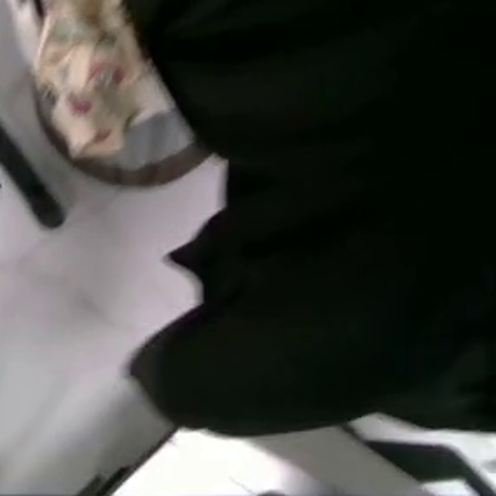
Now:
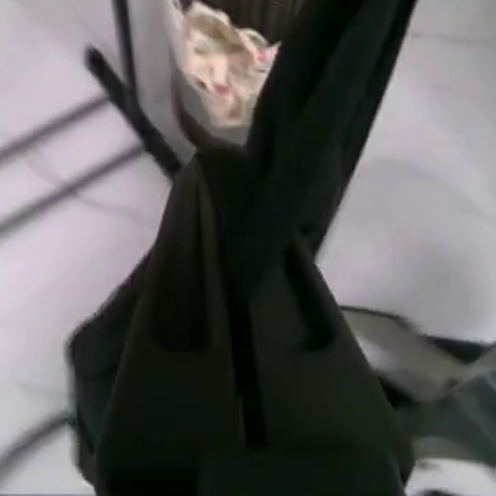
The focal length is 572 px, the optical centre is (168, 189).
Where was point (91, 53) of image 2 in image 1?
out of view
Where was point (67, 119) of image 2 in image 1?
out of view
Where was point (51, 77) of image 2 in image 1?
out of view
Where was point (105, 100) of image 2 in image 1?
out of view
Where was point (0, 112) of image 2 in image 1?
out of view
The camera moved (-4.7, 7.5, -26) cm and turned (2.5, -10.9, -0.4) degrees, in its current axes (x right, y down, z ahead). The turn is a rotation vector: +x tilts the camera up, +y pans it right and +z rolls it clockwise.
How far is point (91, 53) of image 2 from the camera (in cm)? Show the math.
In image 1: out of view, so can't triangulate
Depth by eye ≈ 123.6 cm
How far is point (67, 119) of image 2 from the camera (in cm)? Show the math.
In image 1: out of view, so can't triangulate
Depth by eye ≈ 118.7 cm
